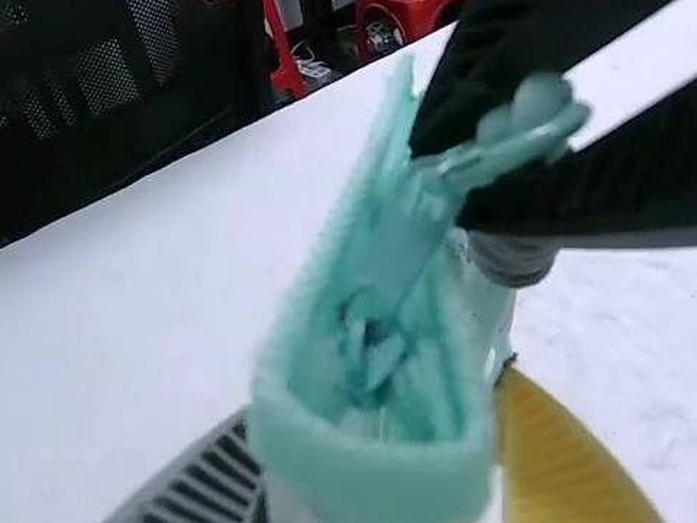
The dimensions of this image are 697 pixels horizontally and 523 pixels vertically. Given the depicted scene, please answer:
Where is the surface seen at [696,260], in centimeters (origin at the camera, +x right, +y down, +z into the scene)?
(19.3, -0.1, 36.3)

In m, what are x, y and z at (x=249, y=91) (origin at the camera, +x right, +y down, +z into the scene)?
(-0.107, -0.184, 0.712)

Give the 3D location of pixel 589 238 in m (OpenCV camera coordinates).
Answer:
(0.030, -0.003, 0.081)

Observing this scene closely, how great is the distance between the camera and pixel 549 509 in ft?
0.299

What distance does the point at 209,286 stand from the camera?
414 millimetres

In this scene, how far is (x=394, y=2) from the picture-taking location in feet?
6.216

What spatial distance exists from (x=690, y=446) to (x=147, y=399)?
0.266 m

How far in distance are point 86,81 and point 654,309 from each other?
1.592ft

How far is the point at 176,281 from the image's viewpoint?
42.4cm

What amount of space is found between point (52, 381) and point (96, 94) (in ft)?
1.009

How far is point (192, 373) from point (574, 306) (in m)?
0.212

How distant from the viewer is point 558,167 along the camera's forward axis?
0.085m

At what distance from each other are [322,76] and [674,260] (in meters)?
1.698

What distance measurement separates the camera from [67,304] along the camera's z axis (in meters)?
0.425

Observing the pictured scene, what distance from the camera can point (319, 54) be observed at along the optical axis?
2.130 m

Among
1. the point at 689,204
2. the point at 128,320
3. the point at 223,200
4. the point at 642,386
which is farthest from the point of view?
the point at 223,200

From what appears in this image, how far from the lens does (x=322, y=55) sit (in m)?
2.124

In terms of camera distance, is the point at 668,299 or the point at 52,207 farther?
the point at 52,207

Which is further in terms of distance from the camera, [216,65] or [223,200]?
[216,65]

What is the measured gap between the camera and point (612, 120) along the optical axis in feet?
1.575

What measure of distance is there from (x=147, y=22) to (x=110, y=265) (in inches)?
9.56

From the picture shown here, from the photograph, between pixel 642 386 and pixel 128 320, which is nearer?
pixel 642 386

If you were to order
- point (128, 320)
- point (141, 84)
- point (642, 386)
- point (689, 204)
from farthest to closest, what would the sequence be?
point (141, 84), point (128, 320), point (642, 386), point (689, 204)
